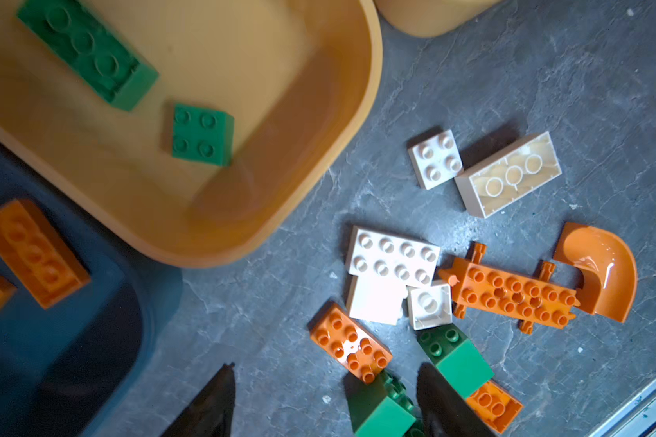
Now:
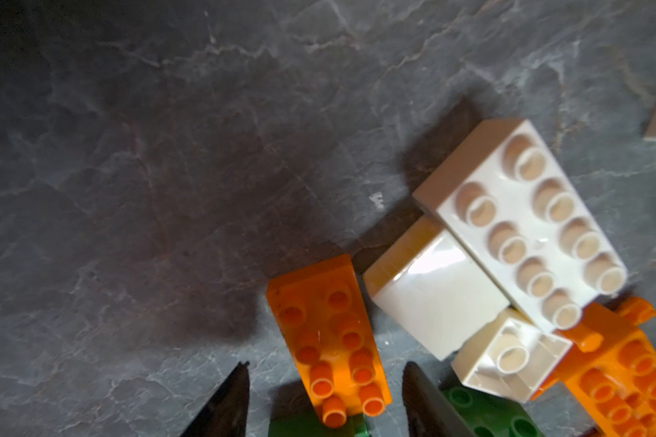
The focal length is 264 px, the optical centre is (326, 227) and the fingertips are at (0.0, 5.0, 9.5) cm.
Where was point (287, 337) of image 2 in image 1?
[328, 351]
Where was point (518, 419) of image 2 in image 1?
[449, 331]
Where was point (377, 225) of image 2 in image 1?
[339, 284]
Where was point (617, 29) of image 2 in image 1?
[380, 167]
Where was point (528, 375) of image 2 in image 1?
[446, 308]
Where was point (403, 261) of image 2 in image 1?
[352, 295]
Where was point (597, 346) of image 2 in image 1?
[457, 280]
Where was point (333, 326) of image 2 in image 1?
[343, 336]
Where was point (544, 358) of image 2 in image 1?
[446, 297]
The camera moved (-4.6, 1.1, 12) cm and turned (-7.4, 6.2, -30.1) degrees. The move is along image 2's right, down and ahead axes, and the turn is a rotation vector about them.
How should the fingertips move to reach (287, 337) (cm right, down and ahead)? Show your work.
In image 1: (328, 351)
Lens distortion: small, but non-square pixels can throw off triangulation
Depth by eye ≈ 9.5 cm
Right of the camera ≈ -1.4 cm
Down from the camera ≈ 3.7 cm
From the fingertips = (right, down, depth) - fingertips = (-1.4, 3.7, 9.5) - (0.0, 5.0, 9.5) = (-1.4, -1.3, 0.0) cm
Between the fingers? maybe
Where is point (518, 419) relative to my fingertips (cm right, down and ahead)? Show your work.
In image 1: (449, 331)
Lens distortion: small
Without the rotation = (449, 331) rotated by (7.4, -6.2, 30.1) degrees = (358, 328)
Parallax in x = 358 - 518 = -160 px
Pixels from centre = 358 - 326 = 32 px
Depth = (focal length × move right - pixels from centre × move ahead) / parallax = (264 × (-4.6) - 32 × 12) / (-160) = (-1214.4 - 384) / (-160) = -1598.4 / (-160) = 10.0 cm
Right of the camera ≈ 7.3 cm
Down from the camera ≈ 6.8 cm
From the fingertips = (right, down, depth) - fingertips = (7.3, 6.8, 10.0) - (0.0, 5.0, 9.5) = (7.3, 1.8, 0.5) cm
Between the fingers? no
